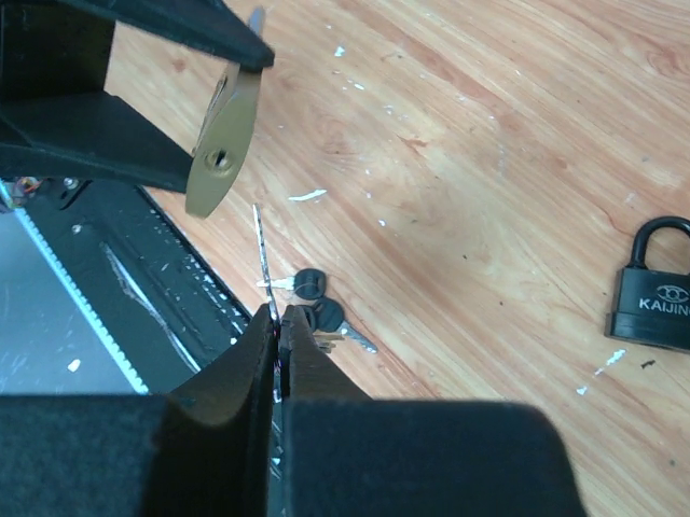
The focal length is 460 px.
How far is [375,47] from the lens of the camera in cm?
41.3

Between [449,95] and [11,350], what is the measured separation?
20.22 inches

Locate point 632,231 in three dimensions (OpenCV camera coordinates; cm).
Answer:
(20.2, -1.9, 34.6)

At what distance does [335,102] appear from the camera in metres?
0.416

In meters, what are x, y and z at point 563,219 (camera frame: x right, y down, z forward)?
(0.160, -0.029, 0.357)

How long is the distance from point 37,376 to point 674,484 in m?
0.554

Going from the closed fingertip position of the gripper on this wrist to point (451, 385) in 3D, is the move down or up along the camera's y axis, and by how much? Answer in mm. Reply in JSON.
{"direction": "down", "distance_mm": 77}

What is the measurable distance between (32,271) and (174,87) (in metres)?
0.254

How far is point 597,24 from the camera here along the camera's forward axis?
36.9 centimetres

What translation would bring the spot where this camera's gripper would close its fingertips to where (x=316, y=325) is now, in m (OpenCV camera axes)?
(-0.004, 0.037, 0.236)

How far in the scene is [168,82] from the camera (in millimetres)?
467

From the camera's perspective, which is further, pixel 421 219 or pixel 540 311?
pixel 421 219

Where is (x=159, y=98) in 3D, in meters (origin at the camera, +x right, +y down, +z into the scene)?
(-0.195, -0.168, 0.468)

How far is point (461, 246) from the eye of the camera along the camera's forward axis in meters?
0.373

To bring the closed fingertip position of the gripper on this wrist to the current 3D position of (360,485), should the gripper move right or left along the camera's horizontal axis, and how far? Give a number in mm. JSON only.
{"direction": "right", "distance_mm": 21}

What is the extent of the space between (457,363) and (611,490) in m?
0.125

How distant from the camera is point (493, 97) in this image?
382mm

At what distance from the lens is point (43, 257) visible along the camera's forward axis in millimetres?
477

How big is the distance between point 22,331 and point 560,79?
0.568 metres

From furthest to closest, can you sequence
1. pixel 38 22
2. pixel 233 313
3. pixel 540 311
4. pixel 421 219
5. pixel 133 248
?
pixel 133 248, pixel 233 313, pixel 421 219, pixel 540 311, pixel 38 22

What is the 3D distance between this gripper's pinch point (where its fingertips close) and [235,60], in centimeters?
8.7

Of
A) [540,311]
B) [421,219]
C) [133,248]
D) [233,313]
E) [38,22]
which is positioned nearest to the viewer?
[38,22]

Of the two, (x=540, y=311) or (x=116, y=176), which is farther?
(x=540, y=311)

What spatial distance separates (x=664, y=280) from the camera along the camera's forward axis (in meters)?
0.314

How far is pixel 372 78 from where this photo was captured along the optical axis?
410 mm

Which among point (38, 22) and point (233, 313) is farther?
point (233, 313)

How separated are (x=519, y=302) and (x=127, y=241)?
1.199ft
